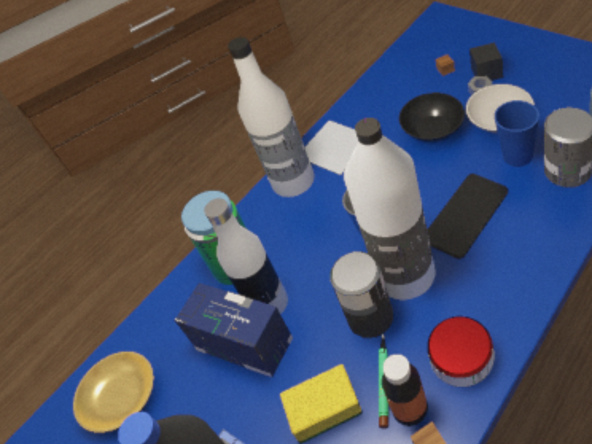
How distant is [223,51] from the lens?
2.234m

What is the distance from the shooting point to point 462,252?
3.227 feet

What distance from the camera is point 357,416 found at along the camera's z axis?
89.2 centimetres

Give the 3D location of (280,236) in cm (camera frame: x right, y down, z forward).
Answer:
(-2.2, 2.0, 110.5)

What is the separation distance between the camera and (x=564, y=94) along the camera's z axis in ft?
3.692

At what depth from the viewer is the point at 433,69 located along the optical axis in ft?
4.110

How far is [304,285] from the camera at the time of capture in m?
1.035

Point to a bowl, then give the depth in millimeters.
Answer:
(113, 392), 1013 millimeters

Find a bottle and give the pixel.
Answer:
(405, 390)

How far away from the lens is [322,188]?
1143mm

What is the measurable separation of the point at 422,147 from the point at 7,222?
1.550 meters

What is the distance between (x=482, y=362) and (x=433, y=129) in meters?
0.452

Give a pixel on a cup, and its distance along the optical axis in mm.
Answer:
(522, 140), 999 mm

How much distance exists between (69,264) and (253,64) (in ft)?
4.158

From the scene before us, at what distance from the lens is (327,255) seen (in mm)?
1057

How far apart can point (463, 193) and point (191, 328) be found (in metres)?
0.454

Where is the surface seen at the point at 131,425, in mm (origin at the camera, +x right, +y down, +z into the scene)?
(-136, 169, 619)
